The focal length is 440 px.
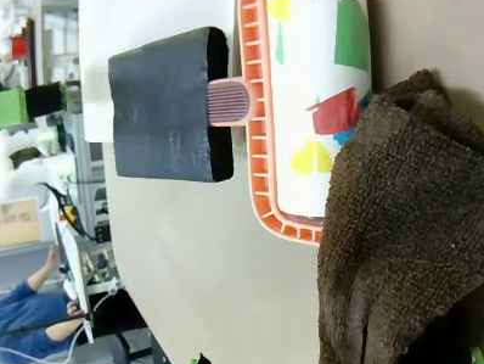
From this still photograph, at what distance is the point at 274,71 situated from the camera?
0.599ft

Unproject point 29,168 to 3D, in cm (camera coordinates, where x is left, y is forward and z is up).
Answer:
(94.1, 182.7, 7.8)

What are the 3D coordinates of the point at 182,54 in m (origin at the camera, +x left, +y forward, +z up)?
(0.032, 0.233, 0.069)

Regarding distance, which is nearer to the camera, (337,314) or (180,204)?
(337,314)

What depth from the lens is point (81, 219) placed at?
1994mm

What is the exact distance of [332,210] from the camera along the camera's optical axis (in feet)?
0.491

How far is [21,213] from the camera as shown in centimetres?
252.2

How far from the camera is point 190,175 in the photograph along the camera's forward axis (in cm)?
24.4

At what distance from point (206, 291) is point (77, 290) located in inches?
75.12

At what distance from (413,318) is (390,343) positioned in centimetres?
1.1

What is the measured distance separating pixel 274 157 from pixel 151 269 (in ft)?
1.387

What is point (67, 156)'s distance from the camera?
6.262ft

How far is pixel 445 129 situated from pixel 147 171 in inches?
7.06

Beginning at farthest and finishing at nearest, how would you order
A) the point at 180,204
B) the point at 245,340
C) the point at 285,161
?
the point at 180,204, the point at 245,340, the point at 285,161

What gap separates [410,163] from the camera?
134 millimetres

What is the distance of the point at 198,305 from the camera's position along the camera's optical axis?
42.9 centimetres

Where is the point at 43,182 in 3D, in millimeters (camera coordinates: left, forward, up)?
(897, 1877, 17)

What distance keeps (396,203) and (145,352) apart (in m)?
3.231

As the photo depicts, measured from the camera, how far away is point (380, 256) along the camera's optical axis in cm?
13.8

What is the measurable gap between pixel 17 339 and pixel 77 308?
35.5 cm

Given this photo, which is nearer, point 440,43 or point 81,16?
point 440,43

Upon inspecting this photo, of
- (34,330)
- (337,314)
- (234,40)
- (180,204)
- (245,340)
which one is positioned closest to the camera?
(337,314)

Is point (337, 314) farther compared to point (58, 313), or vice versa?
point (58, 313)
